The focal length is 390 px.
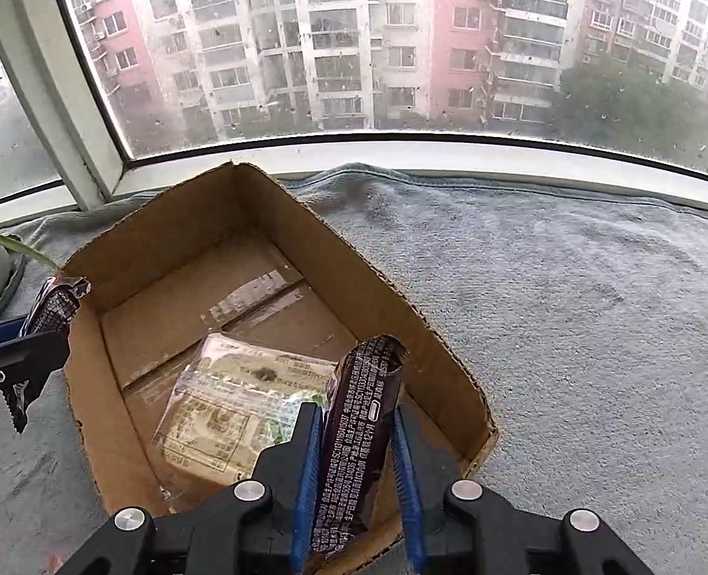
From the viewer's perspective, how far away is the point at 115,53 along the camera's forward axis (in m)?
0.269

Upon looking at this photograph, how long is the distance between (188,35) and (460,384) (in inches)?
13.43

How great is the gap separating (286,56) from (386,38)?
85 millimetres

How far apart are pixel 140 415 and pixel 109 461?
6.1 cm

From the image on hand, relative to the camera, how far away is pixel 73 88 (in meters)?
0.265

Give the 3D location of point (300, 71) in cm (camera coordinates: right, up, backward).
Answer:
(-4.6, 18.9, -30.5)

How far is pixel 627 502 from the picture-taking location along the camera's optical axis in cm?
16.4

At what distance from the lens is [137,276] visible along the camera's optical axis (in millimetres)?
272

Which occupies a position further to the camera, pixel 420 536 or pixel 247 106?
pixel 247 106

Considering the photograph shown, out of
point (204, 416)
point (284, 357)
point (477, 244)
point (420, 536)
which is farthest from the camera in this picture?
point (477, 244)

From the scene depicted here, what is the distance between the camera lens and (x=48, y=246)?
1.114 feet

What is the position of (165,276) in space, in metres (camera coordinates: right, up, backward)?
(-0.149, 0.011, -0.287)

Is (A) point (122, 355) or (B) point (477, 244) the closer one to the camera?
(A) point (122, 355)

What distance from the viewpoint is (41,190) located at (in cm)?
38.0

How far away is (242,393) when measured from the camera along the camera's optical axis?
0.600 ft

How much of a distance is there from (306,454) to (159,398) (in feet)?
0.579

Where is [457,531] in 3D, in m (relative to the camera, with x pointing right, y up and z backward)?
(0.021, -0.047, -0.064)

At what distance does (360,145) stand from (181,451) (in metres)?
0.292

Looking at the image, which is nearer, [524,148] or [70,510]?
[70,510]

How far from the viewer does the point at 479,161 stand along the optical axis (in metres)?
0.336

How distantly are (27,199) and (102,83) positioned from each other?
0.728ft

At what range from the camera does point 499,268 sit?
27.7 centimetres

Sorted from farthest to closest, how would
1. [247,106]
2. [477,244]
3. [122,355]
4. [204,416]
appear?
[247,106] > [477,244] > [122,355] > [204,416]
